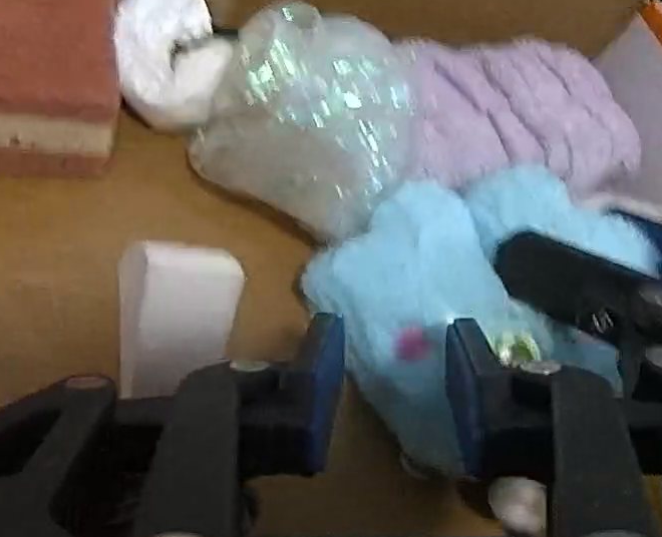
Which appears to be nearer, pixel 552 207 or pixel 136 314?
pixel 136 314

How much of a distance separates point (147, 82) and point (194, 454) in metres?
0.138

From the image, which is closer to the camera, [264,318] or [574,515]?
[574,515]

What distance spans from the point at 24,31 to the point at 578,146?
0.173 metres

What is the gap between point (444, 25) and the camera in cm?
26.2

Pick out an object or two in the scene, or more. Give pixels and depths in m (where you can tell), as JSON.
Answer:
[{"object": "shiny crinkled bag", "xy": [307, 120], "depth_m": 0.178}, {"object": "lilac fluffy band", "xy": [528, 110]}, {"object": "light blue plush toy", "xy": [407, 311], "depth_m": 0.177}, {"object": "white block", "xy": [182, 301], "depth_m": 0.152}]

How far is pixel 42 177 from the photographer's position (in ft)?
0.621

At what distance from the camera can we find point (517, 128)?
227 mm

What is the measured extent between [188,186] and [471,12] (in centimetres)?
12.7

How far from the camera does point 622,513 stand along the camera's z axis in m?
0.067

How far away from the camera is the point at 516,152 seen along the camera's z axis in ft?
0.735

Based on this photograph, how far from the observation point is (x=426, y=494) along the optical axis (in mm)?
181

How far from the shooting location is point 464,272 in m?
0.183

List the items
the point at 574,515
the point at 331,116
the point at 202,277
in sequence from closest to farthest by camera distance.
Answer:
1. the point at 574,515
2. the point at 202,277
3. the point at 331,116

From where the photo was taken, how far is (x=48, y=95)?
0.173 m

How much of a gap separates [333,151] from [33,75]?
0.079m

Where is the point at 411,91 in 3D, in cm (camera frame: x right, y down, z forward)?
(2.1, -4.6, 18.9)

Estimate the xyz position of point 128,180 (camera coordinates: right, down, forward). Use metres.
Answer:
(-0.056, -0.023, 0.201)
